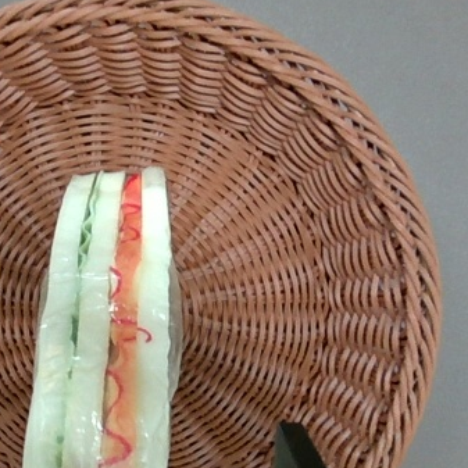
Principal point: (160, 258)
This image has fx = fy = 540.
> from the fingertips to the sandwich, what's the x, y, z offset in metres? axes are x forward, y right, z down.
0.037, -0.007, -0.024
